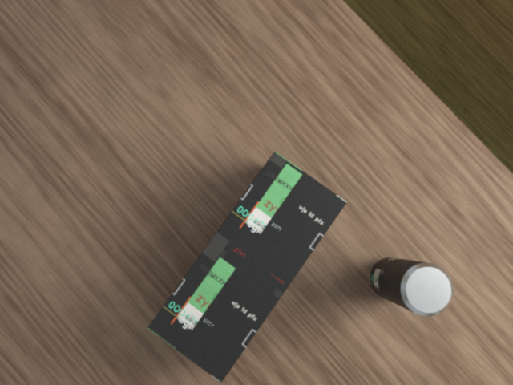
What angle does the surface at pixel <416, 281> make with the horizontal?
0 degrees.
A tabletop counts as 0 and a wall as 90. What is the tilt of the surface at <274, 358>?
0 degrees.
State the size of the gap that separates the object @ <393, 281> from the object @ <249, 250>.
8.4 cm.
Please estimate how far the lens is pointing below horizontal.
84 degrees.
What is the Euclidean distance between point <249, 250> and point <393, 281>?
15.6 cm.
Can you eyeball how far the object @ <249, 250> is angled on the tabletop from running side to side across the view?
54 degrees.
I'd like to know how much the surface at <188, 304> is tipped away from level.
0 degrees.
